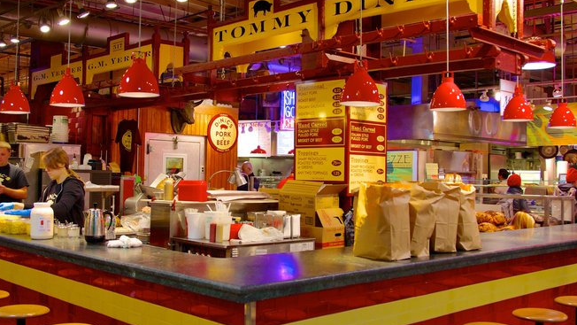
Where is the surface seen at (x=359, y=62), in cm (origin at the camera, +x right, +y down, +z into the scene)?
(65, -92, 581)

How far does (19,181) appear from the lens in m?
7.22

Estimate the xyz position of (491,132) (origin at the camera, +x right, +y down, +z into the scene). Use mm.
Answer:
(4704, -696, 14737)

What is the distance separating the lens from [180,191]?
5.13 m

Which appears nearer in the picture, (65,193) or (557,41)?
(65,193)

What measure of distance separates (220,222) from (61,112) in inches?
380

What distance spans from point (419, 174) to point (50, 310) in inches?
374

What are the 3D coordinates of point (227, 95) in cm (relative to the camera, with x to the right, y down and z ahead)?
(-84, -93, 868)

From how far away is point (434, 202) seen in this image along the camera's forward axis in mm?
3997

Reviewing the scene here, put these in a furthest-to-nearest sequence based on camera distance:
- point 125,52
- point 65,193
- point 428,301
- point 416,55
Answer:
1. point 125,52
2. point 416,55
3. point 65,193
4. point 428,301

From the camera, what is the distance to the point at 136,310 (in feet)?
11.9

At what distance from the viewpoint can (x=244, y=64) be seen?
279 inches

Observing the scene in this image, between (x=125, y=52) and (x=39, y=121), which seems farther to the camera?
(x=39, y=121)

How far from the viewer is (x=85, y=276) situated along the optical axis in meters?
4.08

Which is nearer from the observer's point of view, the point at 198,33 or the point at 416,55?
the point at 416,55

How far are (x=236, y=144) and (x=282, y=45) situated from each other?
6.48 m

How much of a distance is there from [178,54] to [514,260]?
6230 mm

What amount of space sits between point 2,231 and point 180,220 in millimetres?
1479

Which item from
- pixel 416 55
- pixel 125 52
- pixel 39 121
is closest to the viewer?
pixel 416 55

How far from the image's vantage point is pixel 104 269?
12.2 feet

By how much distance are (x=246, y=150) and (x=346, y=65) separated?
31.2 feet

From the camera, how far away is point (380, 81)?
6.89 m

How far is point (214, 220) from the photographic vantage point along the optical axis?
4535 millimetres
